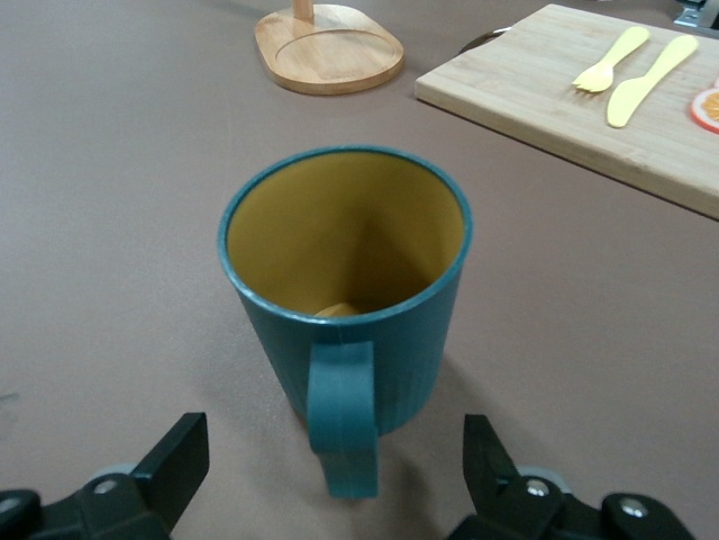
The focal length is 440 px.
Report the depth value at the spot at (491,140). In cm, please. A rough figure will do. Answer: 34 cm
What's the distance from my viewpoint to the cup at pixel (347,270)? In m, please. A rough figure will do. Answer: 0.21 m
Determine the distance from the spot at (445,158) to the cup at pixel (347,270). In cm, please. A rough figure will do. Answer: 16 cm
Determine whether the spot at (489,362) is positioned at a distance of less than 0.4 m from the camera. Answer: yes
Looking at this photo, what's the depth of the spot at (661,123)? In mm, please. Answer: 316 mm
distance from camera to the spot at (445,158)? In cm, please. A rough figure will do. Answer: 33 cm
